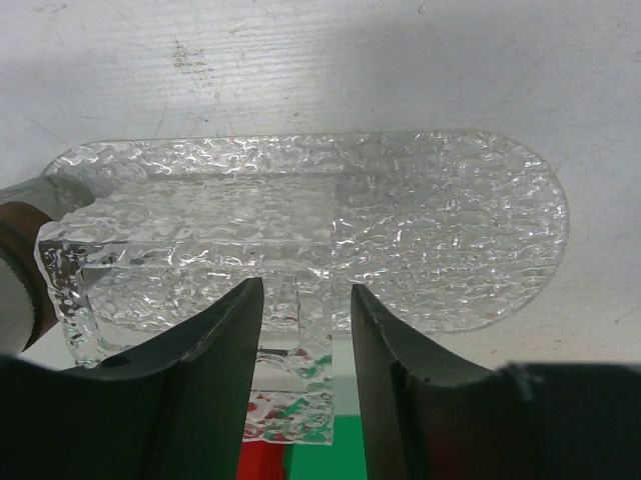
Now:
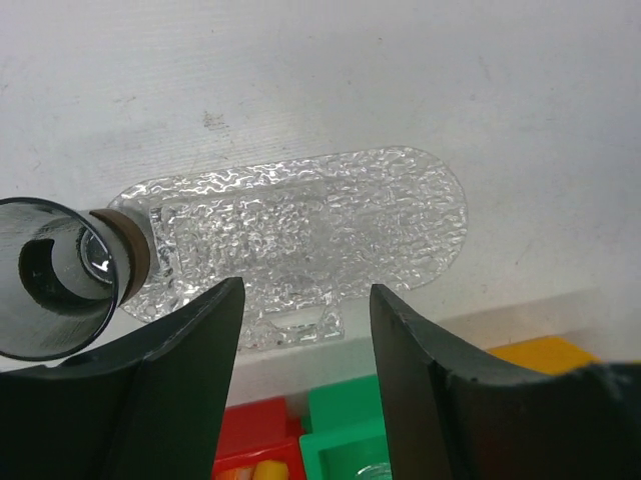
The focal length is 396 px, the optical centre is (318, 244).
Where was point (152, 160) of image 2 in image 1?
[100, 112]
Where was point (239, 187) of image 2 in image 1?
[224, 167]
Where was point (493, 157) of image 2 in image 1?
[637, 166]
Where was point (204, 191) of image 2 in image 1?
[174, 168]
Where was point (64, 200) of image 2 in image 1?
out of view
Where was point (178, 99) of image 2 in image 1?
[133, 16]
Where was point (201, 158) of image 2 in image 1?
[170, 117]
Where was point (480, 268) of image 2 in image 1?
[559, 320]
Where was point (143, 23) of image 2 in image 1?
out of view
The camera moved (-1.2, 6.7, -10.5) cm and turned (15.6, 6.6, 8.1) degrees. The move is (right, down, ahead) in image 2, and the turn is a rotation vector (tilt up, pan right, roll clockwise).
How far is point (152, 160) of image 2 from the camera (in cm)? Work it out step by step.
In image 1: (100, 112)
Lens distortion: small
With the camera's turn undone = (100, 112) rotated by (-15.6, -6.6, -8.1) degrees = (38, 254)
Shift in x = 38 − 152 = -114 px
Pixels from centre = 38 − 318 = -280 px
Depth = (focal length × move right − pixels from centre × move ahead) / shift = (396 × (-1.2) − (-280) × (-10.5)) / (-114) = (-475.2 − 2940) / (-114) = -3415.2 / (-114) = 30.0 cm
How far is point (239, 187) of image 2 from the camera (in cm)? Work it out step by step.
In image 1: (224, 167)
Lens distortion: small
With the camera's turn undone = (224, 167) rotated by (-15.6, -6.6, -8.1) degrees = (173, 292)
Shift in y = 292 − 187 = 105 px
Pixels from centre = 292 − 244 = 48 px
Depth = (focal length × move down − pixels from centre × move ahead) / shift = (396 × 6.7 − 48 × (-10.5)) / 105 = (2653.2 − (-504)) / 105 = 3157.2 / 105 = 30.1 cm
